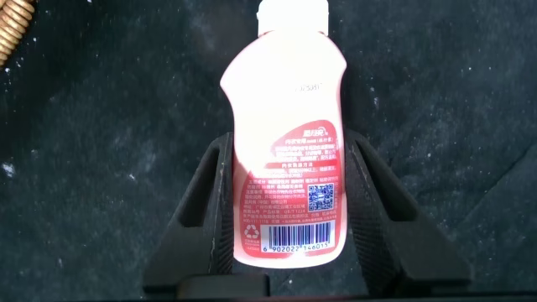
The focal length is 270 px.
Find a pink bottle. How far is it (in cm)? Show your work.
Position in the image: (280, 83)
Edges: (234, 134), (343, 133)
Size in pixels = sqrt((343 - 234)^2 + (134 - 133)^2) = 109 px
True size: about 4.1 cm
Depth = focal length * true size / size in pixels = 270 * 4.1 / 109 = 10.2 cm
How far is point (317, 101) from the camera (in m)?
0.10
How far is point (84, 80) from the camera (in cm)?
12.2
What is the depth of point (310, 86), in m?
0.10
